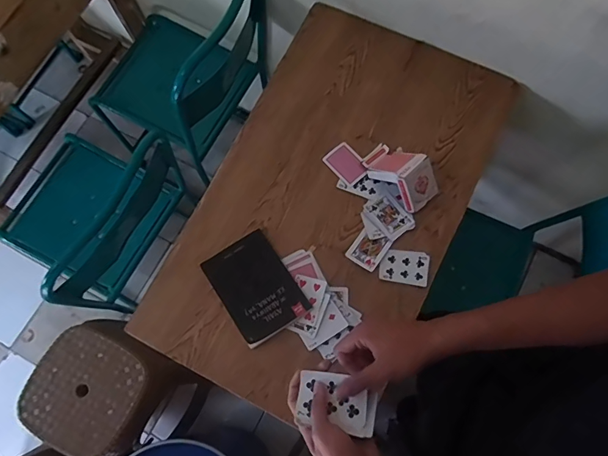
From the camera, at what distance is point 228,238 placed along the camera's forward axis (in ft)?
2.711

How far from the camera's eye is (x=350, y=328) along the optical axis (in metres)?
0.745

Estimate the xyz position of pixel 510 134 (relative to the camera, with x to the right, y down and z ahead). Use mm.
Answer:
(493, -220, 997)

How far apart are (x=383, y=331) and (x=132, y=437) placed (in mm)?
828

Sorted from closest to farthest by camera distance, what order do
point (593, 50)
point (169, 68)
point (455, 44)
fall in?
point (593, 50) < point (455, 44) < point (169, 68)

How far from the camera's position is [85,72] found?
65.59 inches

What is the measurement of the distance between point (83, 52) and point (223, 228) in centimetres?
129.7

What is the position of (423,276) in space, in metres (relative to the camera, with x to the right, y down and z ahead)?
(0.225, 0.093, 0.768)

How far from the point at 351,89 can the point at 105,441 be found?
958 millimetres

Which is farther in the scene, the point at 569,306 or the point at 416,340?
the point at 416,340

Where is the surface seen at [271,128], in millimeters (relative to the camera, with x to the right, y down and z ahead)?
(-65, -201, 874)

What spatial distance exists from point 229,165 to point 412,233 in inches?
15.28

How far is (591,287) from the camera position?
0.384 metres

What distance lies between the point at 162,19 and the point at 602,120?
1208 mm

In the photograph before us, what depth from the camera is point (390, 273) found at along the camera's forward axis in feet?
2.547

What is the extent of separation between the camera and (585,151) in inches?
37.52

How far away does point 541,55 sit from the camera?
83.7cm

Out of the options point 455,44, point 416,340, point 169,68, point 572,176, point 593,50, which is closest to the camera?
point 416,340

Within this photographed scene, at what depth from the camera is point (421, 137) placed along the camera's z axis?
0.853 meters

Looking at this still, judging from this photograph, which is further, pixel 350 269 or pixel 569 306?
pixel 350 269

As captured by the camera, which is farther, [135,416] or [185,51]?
[185,51]

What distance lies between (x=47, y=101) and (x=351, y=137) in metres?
1.433

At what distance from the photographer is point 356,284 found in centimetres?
76.9
